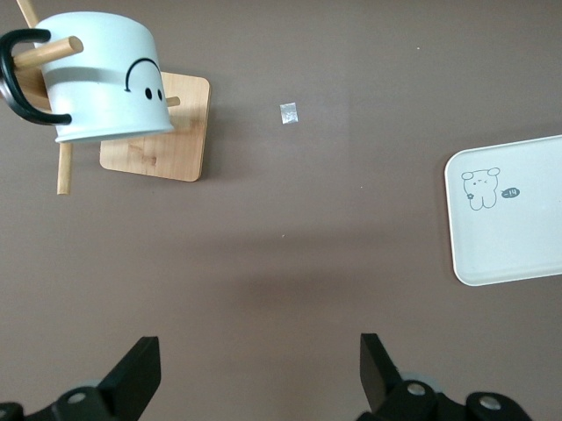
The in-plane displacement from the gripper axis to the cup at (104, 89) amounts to 119 mm to the left and 144 mm up.
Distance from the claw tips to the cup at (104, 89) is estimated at 207 mm.
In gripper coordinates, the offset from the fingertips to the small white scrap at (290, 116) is 19 mm to the right, 181 mm up and 377 mm forward.
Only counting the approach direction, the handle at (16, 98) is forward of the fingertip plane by 56 mm.
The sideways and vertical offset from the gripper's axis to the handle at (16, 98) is 155 mm to the left and 129 mm up.
